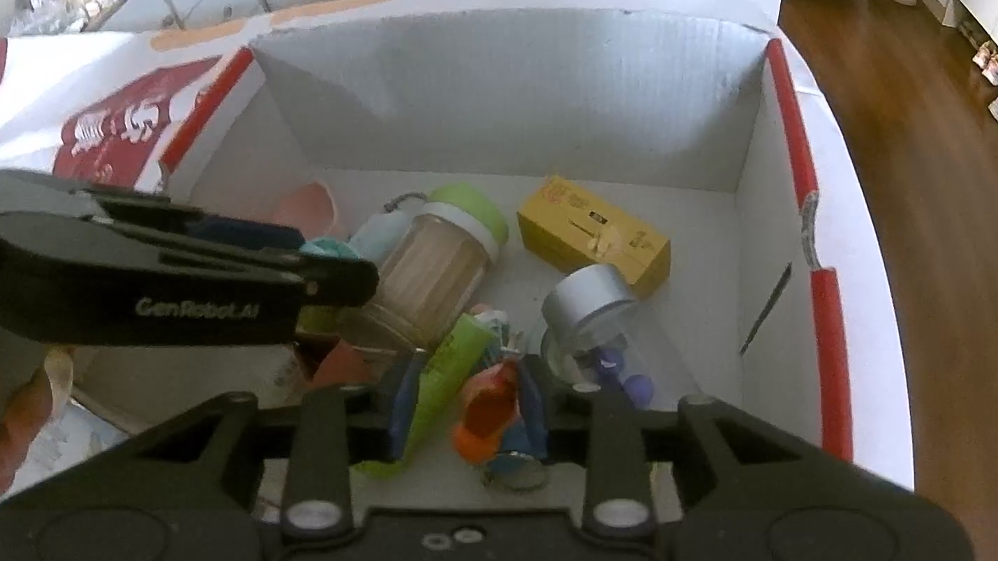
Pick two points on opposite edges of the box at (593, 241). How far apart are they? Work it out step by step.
True size ≈ 7.8 cm
Opposite edges: (525, 202), (663, 281)
Size in pixels = √((663 − 525)² + (281 − 202)²) = 159 px
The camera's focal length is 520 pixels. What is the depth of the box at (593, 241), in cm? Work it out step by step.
Depth = focal length × true size / size in pixels = 520 × 7.8 / 159 = 25.5 cm
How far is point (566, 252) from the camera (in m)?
0.246
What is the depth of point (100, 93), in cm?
53.4
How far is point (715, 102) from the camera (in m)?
0.228
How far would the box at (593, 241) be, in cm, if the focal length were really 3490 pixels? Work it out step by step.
Depth = focal length × true size / size in pixels = 3490 × 7.8 / 159 = 171.2 cm
